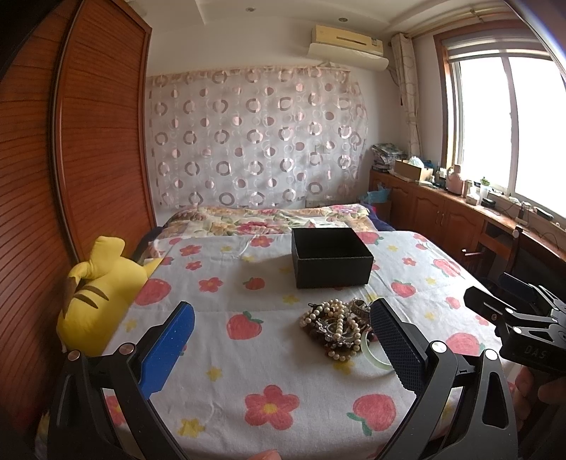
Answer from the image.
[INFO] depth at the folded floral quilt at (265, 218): 1437 millimeters
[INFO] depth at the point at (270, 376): 207 millimeters
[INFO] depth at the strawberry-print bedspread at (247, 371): 212 millimeters
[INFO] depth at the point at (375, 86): 1817 millimeters
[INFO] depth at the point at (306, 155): 2096 millimeters
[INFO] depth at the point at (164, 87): 1541 millimeters
